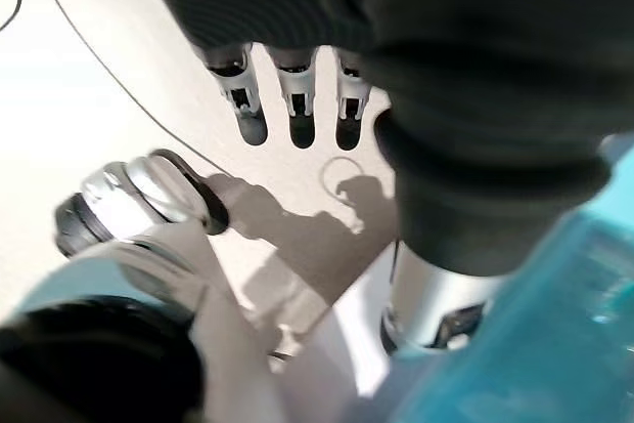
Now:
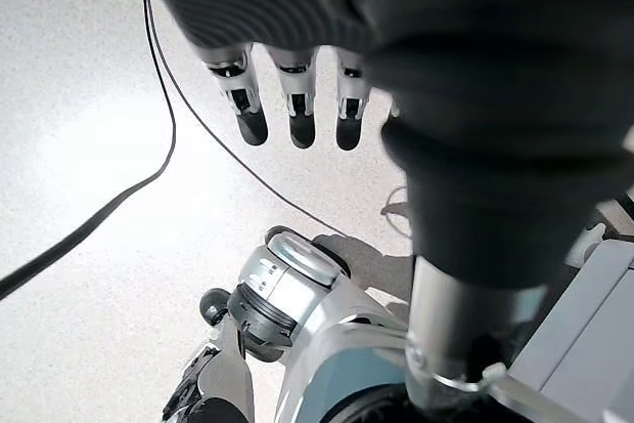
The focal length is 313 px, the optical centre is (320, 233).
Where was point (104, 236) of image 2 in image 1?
out of view
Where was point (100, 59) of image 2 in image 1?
out of view
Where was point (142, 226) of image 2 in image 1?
out of view
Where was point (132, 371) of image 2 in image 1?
out of view
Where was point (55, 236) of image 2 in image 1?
out of view
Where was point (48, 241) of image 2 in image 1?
out of view
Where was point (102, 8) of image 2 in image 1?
out of view
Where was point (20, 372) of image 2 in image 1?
out of view
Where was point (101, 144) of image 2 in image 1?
out of view
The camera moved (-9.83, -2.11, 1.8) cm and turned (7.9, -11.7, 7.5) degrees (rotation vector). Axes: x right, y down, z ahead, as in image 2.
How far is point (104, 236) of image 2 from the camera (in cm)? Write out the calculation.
In image 1: out of view, so can't triangulate
Estimated depth ≈ 60.7 cm
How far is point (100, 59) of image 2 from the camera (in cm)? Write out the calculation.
In image 1: out of view, so can't triangulate
Estimated depth ≈ 58.7 cm
